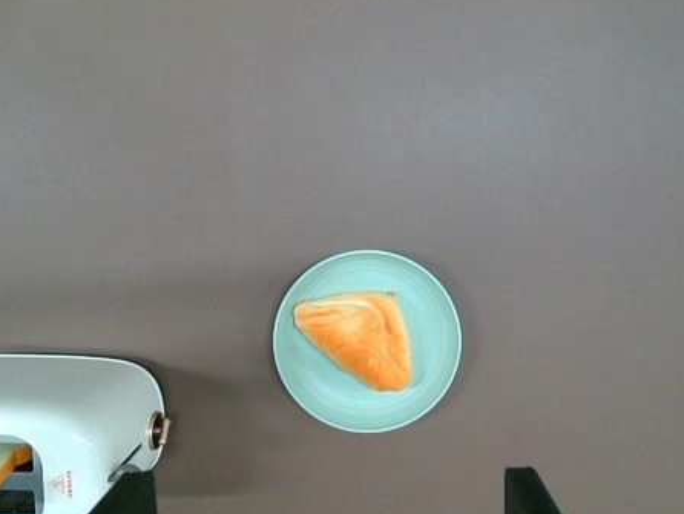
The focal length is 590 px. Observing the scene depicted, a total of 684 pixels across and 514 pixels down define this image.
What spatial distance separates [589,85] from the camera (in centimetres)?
60.8

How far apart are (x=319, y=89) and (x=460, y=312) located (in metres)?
0.28

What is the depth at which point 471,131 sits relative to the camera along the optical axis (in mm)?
619

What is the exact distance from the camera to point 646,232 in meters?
0.62

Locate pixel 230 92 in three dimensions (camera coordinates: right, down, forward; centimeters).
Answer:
(-11.6, -17.2, 62.6)

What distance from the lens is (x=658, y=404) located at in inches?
25.42

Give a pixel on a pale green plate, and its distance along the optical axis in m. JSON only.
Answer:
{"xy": [436, 309], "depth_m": 0.632}

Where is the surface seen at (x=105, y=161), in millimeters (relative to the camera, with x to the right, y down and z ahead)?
(-251, -101, 641)

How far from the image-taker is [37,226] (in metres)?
0.65

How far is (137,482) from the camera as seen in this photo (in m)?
0.13

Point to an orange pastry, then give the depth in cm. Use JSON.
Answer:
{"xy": [359, 338], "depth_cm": 60.6}

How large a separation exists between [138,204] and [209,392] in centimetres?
21.9

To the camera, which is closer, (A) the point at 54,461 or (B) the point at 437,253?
(A) the point at 54,461

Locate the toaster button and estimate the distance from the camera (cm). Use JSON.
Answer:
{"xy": [160, 430], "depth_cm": 62.9}

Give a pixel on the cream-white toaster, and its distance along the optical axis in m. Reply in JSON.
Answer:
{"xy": [31, 401], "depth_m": 0.533}

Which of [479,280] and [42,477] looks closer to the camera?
[42,477]

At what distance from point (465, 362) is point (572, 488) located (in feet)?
0.65

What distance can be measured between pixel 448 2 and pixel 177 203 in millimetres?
354

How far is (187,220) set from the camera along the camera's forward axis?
644 mm

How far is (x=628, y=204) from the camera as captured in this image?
62.1 centimetres
